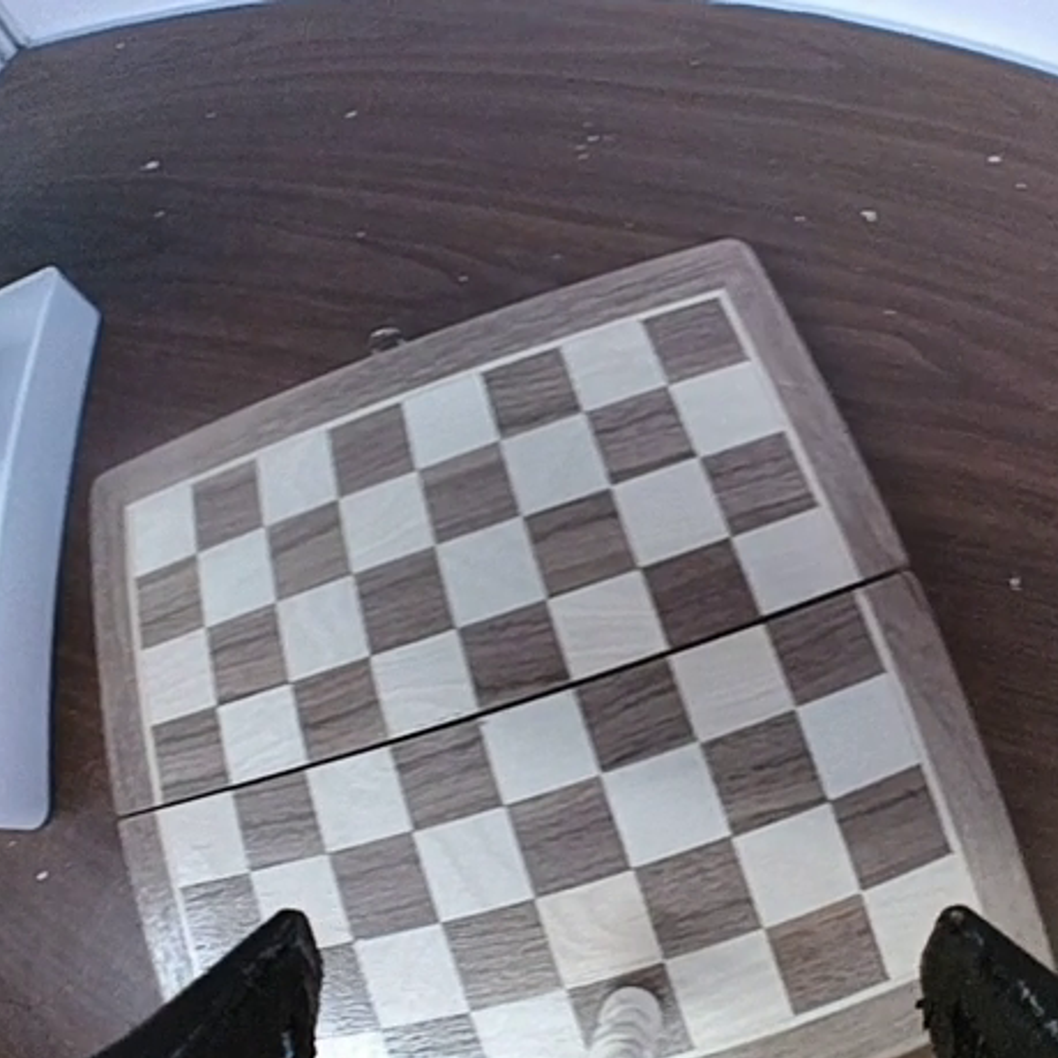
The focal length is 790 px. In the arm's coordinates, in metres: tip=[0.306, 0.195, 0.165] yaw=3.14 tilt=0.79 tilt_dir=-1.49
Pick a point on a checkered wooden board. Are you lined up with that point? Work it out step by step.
Checkered wooden board: pixel (708, 828)
Spot straight below the gripper: (663, 894)
Error right in the picture ≈ 0.014 m
Error up in the picture ≈ 0.019 m
Picture right, in the arm's axes = (cos(yaw), sin(yaw)) = (cos(3.14), sin(3.14)) = (-1.000, 0.002)
Picture up, in the arm's axes = (-sin(yaw), cos(yaw)) = (-0.002, -1.000)
Move = error right · picture right + error up · picture up = 0.014 · (-1.000, 0.002) + 0.019 · (-0.002, -1.000) = (-0.014, -0.019) m
New position = tip + move = (0.306, 0.195) + (-0.014, -0.019) = (0.292, 0.176) m
Distance to move = √((-0.014)² + (-0.019)²) = 0.024 m
Lined up (within 0.02 m)? 0.024 ≥ 0.02, so no
